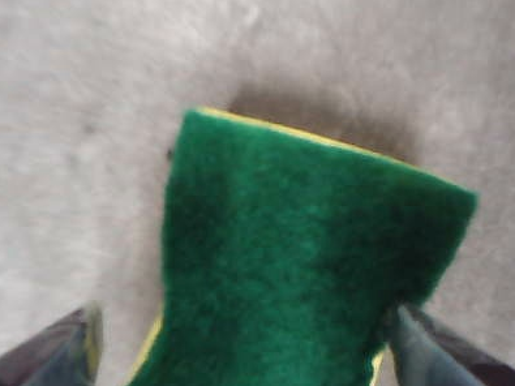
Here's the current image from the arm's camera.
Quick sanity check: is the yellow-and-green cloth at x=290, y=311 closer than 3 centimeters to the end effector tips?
yes
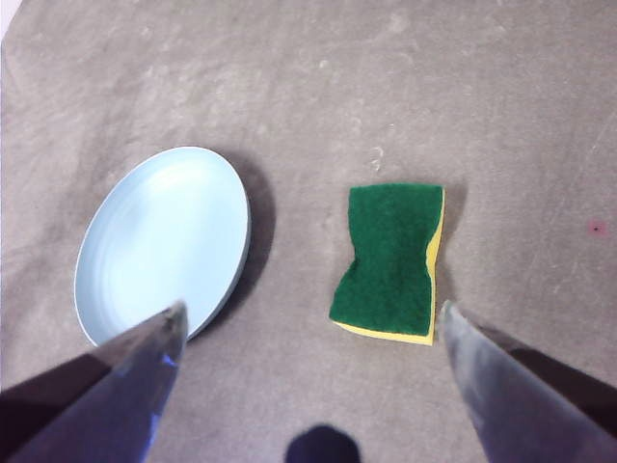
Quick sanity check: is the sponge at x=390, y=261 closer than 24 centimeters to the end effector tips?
yes
